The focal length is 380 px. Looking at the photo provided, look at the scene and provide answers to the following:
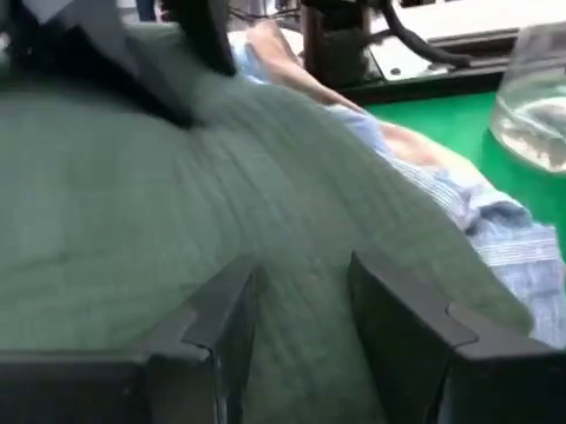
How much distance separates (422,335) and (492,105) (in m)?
0.322

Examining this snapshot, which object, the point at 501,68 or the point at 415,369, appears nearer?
the point at 415,369

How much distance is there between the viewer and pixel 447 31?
388 mm

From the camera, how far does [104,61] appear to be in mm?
141

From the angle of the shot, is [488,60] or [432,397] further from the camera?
[488,60]

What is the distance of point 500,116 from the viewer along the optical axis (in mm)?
287

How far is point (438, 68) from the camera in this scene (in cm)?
33.7

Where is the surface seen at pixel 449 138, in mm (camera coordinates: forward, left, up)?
(306, -130, 58)

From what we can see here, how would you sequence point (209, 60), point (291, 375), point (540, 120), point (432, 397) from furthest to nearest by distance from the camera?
point (540, 120) → point (209, 60) → point (291, 375) → point (432, 397)

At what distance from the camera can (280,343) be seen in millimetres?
88

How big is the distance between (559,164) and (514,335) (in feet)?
0.823

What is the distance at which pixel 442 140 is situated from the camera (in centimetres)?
30.4

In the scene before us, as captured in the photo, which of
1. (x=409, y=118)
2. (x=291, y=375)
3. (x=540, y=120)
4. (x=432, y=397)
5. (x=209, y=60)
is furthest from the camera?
(x=409, y=118)

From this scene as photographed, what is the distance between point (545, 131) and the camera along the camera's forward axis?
0.261 m

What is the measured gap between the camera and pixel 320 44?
0.996ft

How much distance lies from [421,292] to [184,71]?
0.133 m

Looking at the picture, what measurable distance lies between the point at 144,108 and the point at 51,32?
0.142ft

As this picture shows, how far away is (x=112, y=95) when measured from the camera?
0.141 metres

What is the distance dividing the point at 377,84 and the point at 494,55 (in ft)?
0.398

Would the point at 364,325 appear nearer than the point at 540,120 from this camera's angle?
Yes

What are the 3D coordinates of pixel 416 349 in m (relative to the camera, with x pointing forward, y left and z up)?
(0.069, -0.024, -0.024)

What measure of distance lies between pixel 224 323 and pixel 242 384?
0.026 meters

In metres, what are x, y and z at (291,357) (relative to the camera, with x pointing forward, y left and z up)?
(0.087, -0.002, -0.033)
